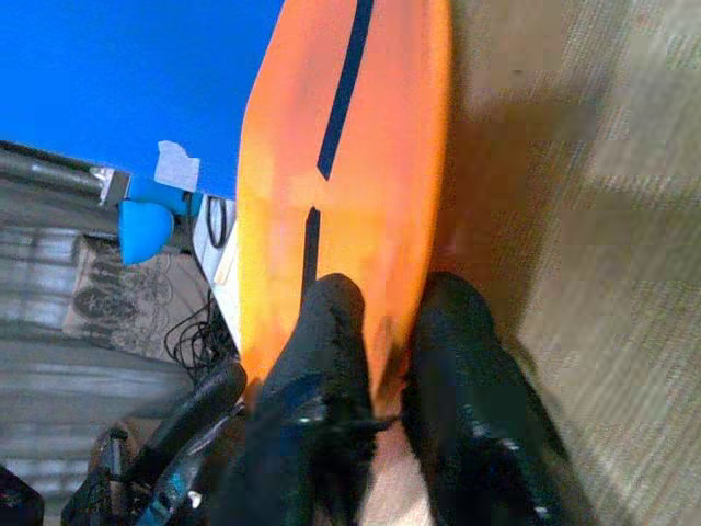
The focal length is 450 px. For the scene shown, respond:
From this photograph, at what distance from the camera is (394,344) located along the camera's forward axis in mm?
90

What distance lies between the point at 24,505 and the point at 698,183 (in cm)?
27.2

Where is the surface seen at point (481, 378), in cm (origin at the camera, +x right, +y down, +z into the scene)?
(2.1, 1.9, 6.9)

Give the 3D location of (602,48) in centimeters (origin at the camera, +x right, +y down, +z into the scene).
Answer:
(5.3, -4.4, 9.2)

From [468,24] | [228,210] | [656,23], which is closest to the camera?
[656,23]

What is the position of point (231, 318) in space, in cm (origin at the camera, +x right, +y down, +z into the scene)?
(-9.2, 4.7, 34.4)

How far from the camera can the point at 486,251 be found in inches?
4.13

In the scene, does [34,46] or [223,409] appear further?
[34,46]

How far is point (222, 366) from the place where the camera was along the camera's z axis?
0.231m

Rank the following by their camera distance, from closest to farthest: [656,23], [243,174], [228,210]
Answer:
1. [656,23]
2. [243,174]
3. [228,210]

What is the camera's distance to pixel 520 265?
98 millimetres

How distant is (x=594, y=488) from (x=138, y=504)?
0.675ft

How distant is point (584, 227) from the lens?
0.088 metres

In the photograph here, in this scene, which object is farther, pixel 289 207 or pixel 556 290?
pixel 289 207

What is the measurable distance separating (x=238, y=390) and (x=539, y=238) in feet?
0.568

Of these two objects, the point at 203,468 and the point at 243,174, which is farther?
the point at 243,174

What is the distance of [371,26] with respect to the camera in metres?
0.138

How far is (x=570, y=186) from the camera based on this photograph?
0.303ft

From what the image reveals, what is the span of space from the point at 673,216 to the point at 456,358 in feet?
0.147

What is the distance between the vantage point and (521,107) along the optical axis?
10.7 cm

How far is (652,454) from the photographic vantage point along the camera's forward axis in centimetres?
7.3

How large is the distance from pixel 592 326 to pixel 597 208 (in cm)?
2.3

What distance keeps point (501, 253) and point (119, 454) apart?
0.220 meters
